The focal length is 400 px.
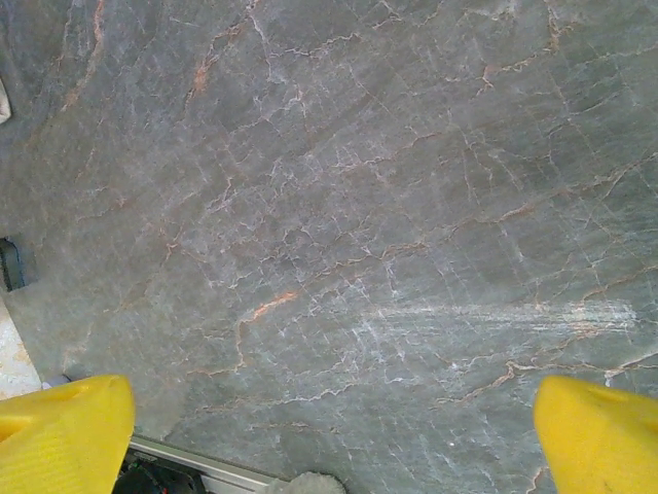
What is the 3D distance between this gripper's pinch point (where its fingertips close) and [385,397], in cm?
21.5

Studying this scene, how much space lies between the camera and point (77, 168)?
39.1 centimetres

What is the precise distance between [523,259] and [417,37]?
5.01 inches

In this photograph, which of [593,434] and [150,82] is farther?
[150,82]

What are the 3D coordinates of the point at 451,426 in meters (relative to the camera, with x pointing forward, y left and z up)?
(0.270, -0.080, -0.124)

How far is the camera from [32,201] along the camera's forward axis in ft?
1.510

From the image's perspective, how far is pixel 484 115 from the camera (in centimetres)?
19.9

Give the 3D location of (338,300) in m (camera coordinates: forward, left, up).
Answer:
(0.283, -0.004, -0.040)

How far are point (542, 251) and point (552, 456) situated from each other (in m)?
0.140

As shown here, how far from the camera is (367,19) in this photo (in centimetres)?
21.2

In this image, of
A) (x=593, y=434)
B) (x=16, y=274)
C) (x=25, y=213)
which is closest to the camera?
(x=593, y=434)

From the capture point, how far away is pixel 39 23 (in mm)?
349

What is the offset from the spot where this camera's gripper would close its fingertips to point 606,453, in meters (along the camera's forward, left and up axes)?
(-0.023, -0.048, -0.002)

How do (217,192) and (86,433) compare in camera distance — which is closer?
(86,433)

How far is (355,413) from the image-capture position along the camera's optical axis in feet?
1.021

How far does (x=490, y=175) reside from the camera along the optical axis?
0.679 ft

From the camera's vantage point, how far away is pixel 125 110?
0.330 metres

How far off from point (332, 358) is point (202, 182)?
169 mm

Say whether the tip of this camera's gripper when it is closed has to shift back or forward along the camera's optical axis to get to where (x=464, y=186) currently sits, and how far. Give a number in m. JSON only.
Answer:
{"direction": "forward", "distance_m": 0.122}

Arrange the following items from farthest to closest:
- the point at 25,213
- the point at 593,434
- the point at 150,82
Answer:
the point at 25,213, the point at 150,82, the point at 593,434

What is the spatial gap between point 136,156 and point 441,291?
0.901 ft

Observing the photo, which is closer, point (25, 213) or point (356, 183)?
point (356, 183)

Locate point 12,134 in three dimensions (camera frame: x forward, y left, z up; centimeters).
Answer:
(43.3, 34.8, 11.9)

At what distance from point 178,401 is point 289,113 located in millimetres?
349

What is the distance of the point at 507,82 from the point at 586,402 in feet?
0.524

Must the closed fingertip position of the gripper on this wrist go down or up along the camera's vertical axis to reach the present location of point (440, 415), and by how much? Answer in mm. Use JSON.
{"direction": "down", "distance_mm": 81}

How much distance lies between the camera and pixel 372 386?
29.4 cm
